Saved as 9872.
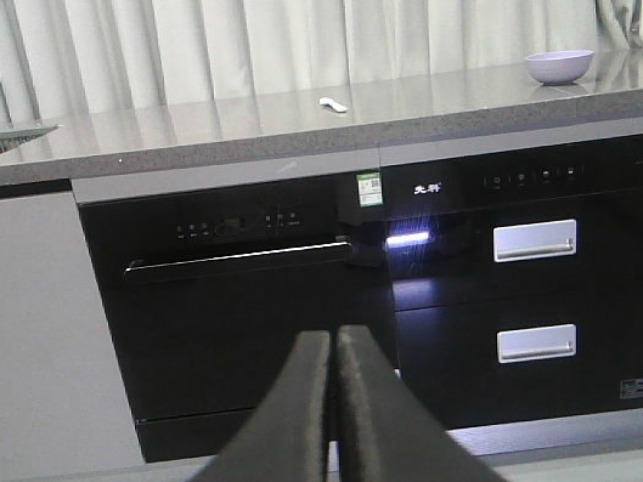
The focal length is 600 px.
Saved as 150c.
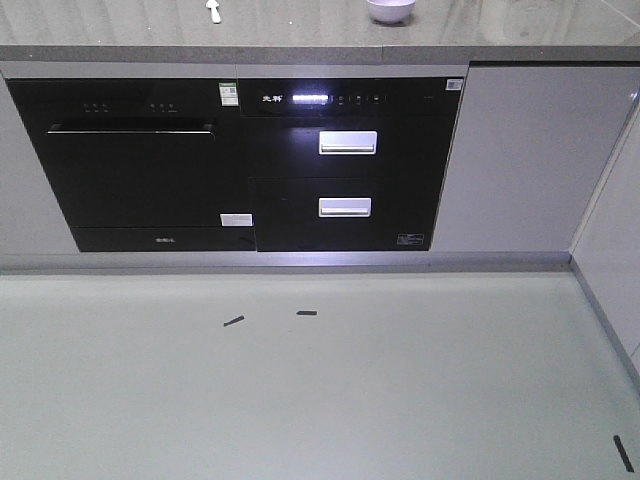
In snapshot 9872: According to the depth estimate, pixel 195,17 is 5.4 feet from the camera.
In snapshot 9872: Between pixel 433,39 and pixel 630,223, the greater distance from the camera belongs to pixel 433,39.
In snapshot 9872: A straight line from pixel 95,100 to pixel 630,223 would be 4.6 feet long.
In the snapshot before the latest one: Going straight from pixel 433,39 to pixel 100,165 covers 3.2 feet.
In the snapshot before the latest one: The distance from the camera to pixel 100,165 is 3.7 feet.
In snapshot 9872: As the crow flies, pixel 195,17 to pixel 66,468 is 3.8 feet.
